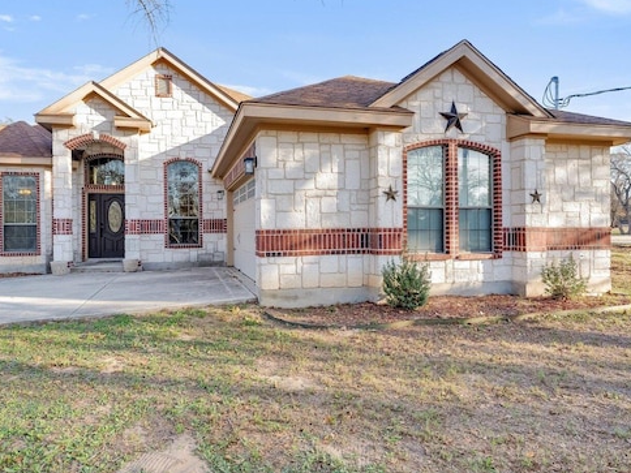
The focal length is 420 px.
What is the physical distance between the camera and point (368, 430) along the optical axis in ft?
10.2

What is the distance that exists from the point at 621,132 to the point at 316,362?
8.01m

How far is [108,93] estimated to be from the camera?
39.0 feet

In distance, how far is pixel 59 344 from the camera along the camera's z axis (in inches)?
195

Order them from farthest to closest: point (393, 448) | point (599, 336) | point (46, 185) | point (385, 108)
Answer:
point (46, 185) → point (385, 108) → point (599, 336) → point (393, 448)

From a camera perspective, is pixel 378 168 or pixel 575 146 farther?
pixel 575 146

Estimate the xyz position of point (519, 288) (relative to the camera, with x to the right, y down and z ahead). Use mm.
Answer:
(3964, 1029, 8639)

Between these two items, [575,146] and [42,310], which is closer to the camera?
[42,310]

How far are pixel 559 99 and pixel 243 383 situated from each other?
17.5 metres

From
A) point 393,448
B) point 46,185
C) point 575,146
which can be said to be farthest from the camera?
point 46,185

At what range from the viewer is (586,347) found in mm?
5528

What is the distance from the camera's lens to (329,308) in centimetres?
744

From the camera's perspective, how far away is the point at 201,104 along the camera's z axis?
555 inches

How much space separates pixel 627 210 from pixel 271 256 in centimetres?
4927

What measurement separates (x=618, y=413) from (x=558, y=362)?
133cm

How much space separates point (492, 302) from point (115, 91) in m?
12.4

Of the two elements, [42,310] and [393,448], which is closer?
[393,448]

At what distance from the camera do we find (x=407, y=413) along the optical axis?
3.42m

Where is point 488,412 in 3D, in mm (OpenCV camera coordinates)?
(1387, 1426, 3520)

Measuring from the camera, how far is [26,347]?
4825mm

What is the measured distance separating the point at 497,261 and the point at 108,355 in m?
7.19

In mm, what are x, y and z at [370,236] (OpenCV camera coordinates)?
(988, 5, 7832)

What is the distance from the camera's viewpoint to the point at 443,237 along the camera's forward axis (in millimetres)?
8362
